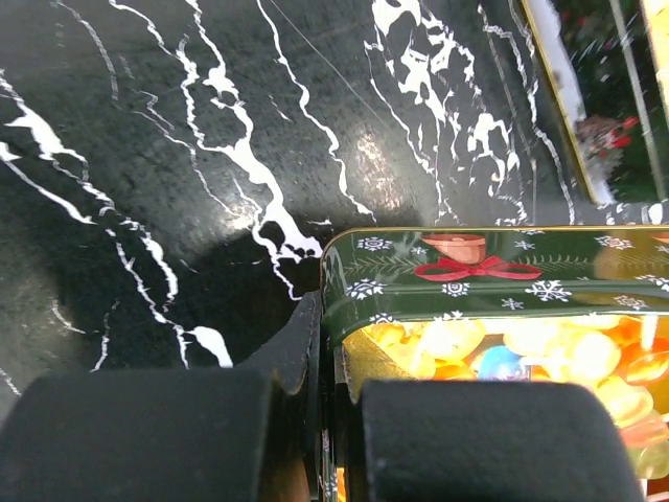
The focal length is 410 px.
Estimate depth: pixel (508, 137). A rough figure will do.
24 cm.
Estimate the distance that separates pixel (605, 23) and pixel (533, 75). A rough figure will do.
4 cm.
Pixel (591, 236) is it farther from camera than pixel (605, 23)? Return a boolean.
False
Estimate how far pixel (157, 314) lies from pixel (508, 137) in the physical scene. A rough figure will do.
21 cm.
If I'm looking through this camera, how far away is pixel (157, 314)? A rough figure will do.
16 cm.
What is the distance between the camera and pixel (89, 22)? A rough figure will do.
14 cm.
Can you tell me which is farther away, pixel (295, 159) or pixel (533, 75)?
Pixel (533, 75).
